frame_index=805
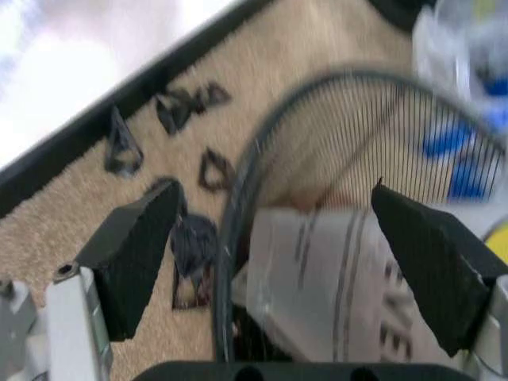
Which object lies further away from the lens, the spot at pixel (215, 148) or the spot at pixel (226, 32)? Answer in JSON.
{"value": "spot at pixel (226, 32)"}
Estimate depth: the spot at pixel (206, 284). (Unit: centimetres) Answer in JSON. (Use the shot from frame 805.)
{"value_cm": 35}
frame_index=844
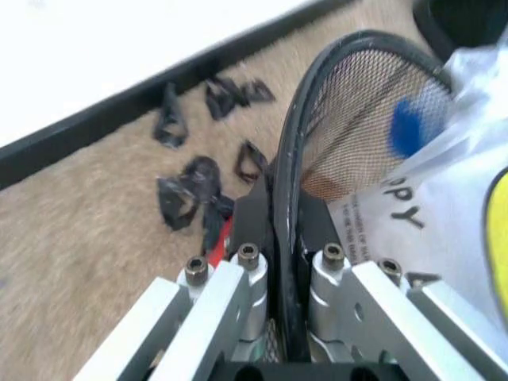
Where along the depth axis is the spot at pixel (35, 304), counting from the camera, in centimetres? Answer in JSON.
{"value_cm": 30}
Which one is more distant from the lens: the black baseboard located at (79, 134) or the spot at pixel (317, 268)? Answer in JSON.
{"value": "black baseboard located at (79, 134)"}
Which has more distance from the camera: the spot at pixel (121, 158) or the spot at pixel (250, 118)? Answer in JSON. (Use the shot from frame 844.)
{"value": "spot at pixel (250, 118)"}
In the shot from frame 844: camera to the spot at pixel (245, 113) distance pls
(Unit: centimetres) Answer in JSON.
{"value_cm": 46}
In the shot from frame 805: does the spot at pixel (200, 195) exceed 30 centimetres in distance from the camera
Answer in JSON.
{"value": true}
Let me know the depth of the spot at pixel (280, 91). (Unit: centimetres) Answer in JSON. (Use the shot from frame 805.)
{"value_cm": 50}
